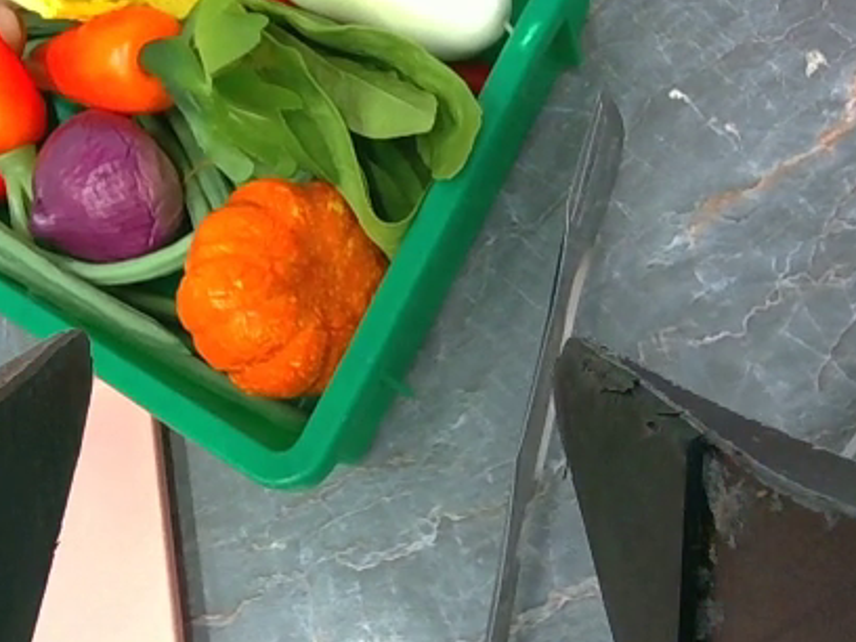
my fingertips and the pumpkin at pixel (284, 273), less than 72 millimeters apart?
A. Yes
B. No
B. No
